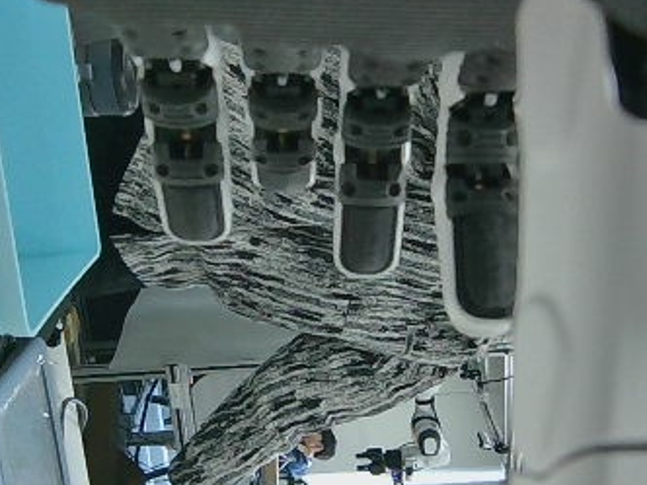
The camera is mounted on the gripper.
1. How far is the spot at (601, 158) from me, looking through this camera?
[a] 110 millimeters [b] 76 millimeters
b
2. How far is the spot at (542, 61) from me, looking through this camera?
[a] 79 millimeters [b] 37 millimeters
a
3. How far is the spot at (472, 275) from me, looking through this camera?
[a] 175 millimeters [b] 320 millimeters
a
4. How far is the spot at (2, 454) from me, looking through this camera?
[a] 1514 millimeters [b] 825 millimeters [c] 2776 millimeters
b
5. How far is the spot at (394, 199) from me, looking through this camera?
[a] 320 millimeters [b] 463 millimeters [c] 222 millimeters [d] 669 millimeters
c
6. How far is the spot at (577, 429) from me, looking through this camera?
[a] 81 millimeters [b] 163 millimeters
a
